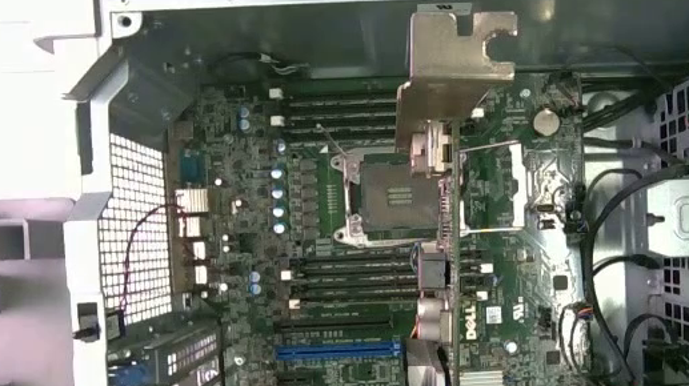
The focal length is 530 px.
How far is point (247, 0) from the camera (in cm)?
25.0
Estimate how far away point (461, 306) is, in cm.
40.5
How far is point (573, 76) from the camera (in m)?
0.399
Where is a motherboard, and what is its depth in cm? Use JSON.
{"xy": [309, 220], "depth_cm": 39.9}
